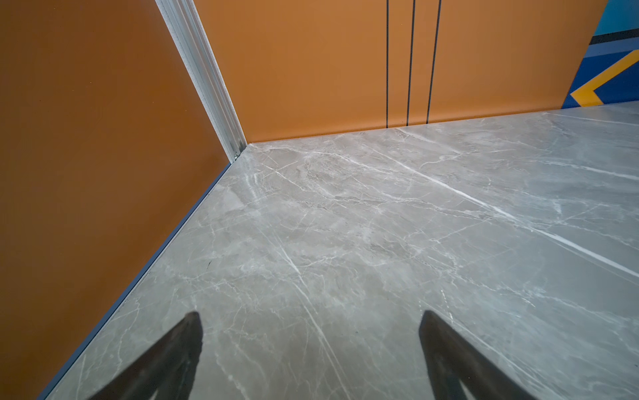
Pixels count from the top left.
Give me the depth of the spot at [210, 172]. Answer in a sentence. The camera sees the spot at [210, 172] at a depth of 454 mm.
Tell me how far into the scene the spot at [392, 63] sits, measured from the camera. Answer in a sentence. The camera is separated from the spot at [392, 63] by 387 mm.
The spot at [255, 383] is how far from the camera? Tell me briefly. The depth of the spot at [255, 383] is 162 mm.
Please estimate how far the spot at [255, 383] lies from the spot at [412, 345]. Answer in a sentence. The actual distance between the spot at [255, 383] and the spot at [412, 345] is close to 116 mm.
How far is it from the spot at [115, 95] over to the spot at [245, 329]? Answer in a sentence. The estimated distance from the spot at [245, 329] to the spot at [115, 95] is 324 mm.
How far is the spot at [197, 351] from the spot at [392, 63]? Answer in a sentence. The real-world distance between the spot at [197, 351] and the spot at [392, 63] is approximately 445 mm.
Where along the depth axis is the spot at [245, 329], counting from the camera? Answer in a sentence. The range from the camera to the spot at [245, 329] is 192 mm.
